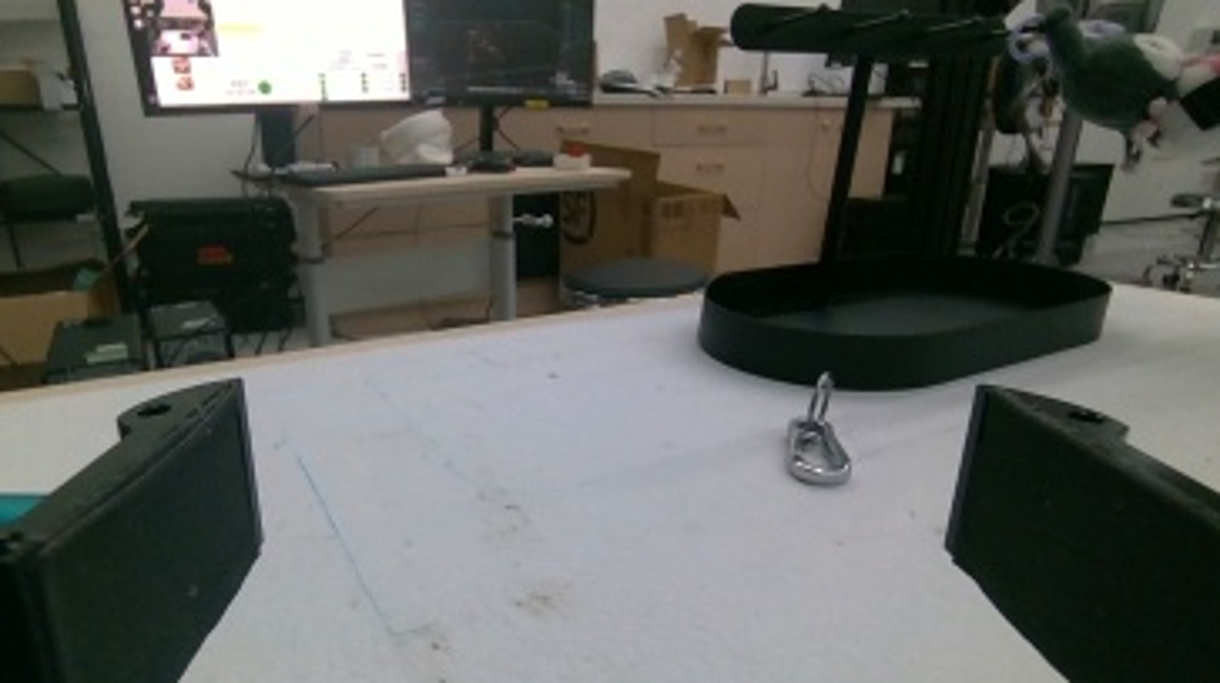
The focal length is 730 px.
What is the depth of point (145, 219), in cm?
244.3
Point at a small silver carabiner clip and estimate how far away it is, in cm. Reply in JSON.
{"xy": [819, 460], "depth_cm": 29.7}
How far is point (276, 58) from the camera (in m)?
1.589
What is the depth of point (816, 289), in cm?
52.7
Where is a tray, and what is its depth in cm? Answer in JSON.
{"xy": [873, 336], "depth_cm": 36.4}
